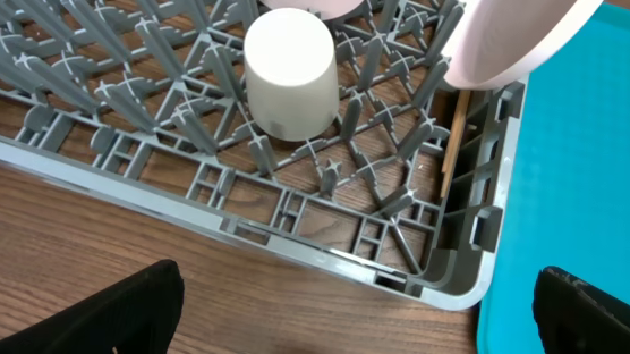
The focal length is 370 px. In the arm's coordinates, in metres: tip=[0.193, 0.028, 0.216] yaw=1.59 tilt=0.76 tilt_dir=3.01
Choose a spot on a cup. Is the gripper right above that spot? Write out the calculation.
Cup: at (289, 70)
Spot straight below the gripper: (328, 270)
Error right in the image ~ -0.030 m
Error up in the image ~ 0.118 m
Image right, in the arm's axes = (cos(yaw), sin(yaw)) = (cos(1.59), sin(1.59)) = (-0.019, 1.000)
Image up, in the arm's axes = (-sin(yaw), cos(yaw)) = (-1.000, -0.019)
Move = error right * image right + error up * image up = -0.030 * (-0.019, 1.000) + 0.118 * (-1.000, -0.019) = (-0.117, -0.032) m
New position = tip + move = (0.193, 0.028) + (-0.117, -0.032) = (0.076, -0.004) m
Length of the move = sqrt((-0.117)**2 + (-0.032)**2) = 0.121 m
Lined up (within 0.02 m)? 0.121 >= 0.02, so no
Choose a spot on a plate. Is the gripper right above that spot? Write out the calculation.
Plate: at (529, 2)
Spot straight below the gripper: (328, 270)
Error right in the image ~ 0.157 m
Error up in the image ~ 0.208 m
Image right, in the arm's axes = (cos(yaw), sin(yaw)) = (cos(1.59), sin(1.59)) = (-0.019, 1.000)
Image up, in the arm's axes = (-sin(yaw), cos(yaw)) = (-1.000, -0.019)
Move = error right * image right + error up * image up = 0.157 * (-0.019, 1.000) + 0.208 * (-1.000, -0.019) = (-0.211, 0.153) m
New position = tip + move = (0.193, 0.028) + (-0.211, 0.153) = (-0.018, 0.181) m
Length of the move = sqrt((-0.211)**2 + 0.153**2) = 0.261 m
Lined up (within 0.02 m)? 0.261 >= 0.02, so no
